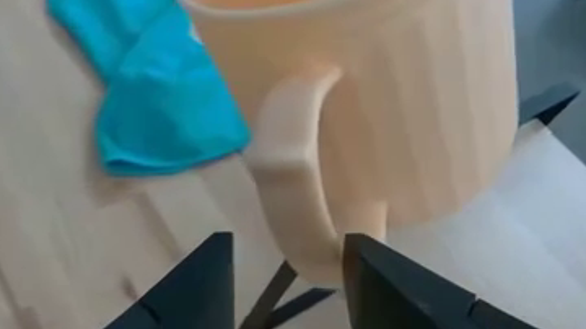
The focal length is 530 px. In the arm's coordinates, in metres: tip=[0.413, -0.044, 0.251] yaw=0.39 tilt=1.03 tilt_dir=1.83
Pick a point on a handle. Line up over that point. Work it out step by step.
Handle: pixel (295, 183)
Spot straight below the gripper: below the picture
Gap right in the picture ≈ -0.004 m
Gap up in the picture ≈ 0.010 m
Picture right, in the arm's axes = (cos(yaw), sin(yaw)) = (cos(0.39), sin(0.39)) = (0.925, 0.380)
Picture up, in the arm's axes = (-sin(yaw), cos(yaw)) = (-0.380, 0.925)
Move = gap right × picture right + gap up × picture up = -0.004 × (0.925, 0.380) + 0.010 × (-0.380, 0.925) = (-0.007, 0.008) m
Goal = tip + move = (0.413, -0.044) + (-0.007, 0.008) = (0.406, -0.036) m
Length of the move = √((-0.007)² + 0.008²) = 0.011 m
Lined up already (within 0.02 m)? 0.011 < 0.02, so yes
